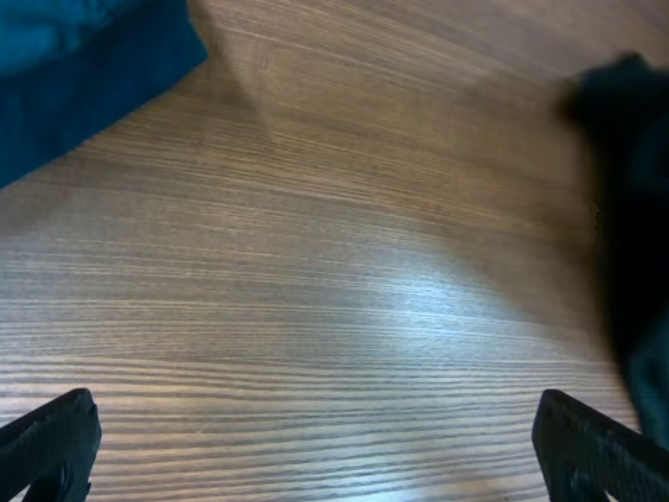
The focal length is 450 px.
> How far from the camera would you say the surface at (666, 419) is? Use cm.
About 50.3 cm.
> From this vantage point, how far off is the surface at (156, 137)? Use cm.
About 28.0 cm.
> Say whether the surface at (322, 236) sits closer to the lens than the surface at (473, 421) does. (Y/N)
Y.
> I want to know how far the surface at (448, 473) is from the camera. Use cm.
About 38.1 cm.
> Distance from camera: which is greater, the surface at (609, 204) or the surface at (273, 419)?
The surface at (609, 204).
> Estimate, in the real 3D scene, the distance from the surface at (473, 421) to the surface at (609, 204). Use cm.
About 27.8 cm.
